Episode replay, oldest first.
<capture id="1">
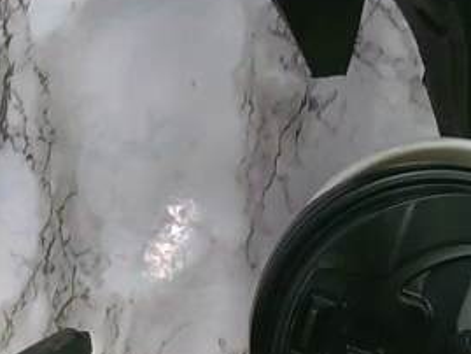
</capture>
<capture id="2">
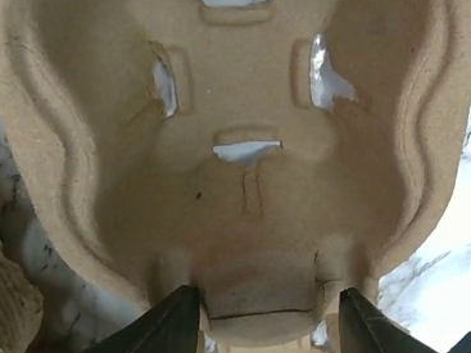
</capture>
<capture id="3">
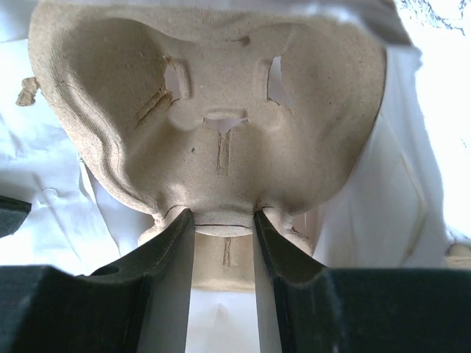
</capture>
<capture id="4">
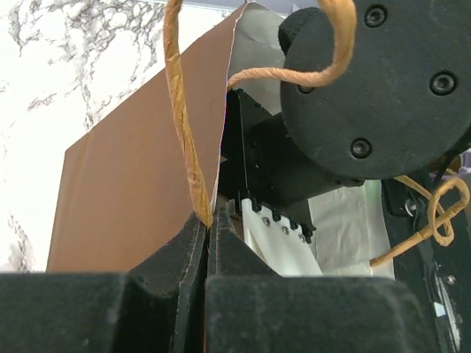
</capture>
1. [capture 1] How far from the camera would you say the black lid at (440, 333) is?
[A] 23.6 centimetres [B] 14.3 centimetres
[B] 14.3 centimetres
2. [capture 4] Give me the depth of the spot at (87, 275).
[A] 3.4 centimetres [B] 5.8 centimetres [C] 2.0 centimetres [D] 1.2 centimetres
[A] 3.4 centimetres
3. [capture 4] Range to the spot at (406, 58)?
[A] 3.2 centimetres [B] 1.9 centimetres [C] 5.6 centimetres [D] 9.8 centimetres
[D] 9.8 centimetres
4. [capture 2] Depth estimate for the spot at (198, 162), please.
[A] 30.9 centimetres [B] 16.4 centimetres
[B] 16.4 centimetres
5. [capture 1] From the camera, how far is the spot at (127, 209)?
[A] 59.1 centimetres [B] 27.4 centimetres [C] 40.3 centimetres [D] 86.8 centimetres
[B] 27.4 centimetres
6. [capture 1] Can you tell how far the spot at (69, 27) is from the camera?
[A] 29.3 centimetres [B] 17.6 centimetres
[A] 29.3 centimetres
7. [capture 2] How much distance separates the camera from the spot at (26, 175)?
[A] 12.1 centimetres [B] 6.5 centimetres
[A] 12.1 centimetres
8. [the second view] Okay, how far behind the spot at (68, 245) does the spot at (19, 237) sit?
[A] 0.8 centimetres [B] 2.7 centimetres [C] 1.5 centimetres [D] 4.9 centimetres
[D] 4.9 centimetres
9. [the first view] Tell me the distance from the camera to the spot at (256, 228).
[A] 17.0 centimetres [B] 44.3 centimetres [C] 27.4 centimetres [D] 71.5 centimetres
[C] 27.4 centimetres
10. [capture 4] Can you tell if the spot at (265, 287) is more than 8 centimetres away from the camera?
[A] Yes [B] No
[B] No
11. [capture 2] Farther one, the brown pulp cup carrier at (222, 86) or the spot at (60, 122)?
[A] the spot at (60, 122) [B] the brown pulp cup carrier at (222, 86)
[B] the brown pulp cup carrier at (222, 86)
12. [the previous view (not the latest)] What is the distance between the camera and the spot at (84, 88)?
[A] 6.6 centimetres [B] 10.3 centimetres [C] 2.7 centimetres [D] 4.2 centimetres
[B] 10.3 centimetres
